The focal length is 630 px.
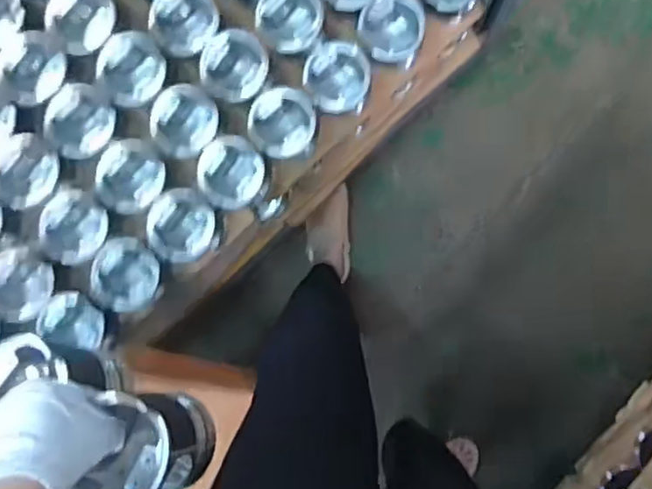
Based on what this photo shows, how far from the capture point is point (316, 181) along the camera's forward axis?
1165 mm

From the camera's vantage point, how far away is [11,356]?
2.059 ft

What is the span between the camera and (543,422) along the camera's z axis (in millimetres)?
1362

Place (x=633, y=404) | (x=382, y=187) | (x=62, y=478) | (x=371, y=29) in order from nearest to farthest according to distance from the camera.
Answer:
(x=62, y=478)
(x=371, y=29)
(x=633, y=404)
(x=382, y=187)

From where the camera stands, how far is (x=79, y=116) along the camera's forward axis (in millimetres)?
1043

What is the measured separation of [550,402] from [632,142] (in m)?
0.621

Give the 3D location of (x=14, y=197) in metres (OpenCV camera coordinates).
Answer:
(-0.461, -0.072, 1.038)

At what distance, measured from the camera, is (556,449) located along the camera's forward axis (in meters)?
1.342

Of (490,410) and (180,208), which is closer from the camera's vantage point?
(180,208)

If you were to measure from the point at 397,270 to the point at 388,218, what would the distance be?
116 mm

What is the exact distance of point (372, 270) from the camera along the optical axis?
136.3 centimetres

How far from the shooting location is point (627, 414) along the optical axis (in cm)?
112.0

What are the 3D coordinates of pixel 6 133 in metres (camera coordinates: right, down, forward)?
(-0.476, -0.170, 1.044)

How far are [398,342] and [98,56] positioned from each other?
78.7 cm

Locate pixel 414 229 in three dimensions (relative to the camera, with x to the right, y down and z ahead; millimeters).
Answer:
(201, -34, 1378)

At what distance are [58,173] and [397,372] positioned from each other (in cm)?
74.8

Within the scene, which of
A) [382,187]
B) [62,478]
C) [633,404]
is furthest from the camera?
[382,187]

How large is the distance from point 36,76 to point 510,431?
1.125 metres

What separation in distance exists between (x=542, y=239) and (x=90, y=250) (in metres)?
0.916

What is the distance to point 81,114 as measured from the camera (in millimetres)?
1044

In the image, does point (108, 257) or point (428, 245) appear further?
point (428, 245)

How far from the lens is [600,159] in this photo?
135.2 centimetres

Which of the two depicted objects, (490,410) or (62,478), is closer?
(62,478)
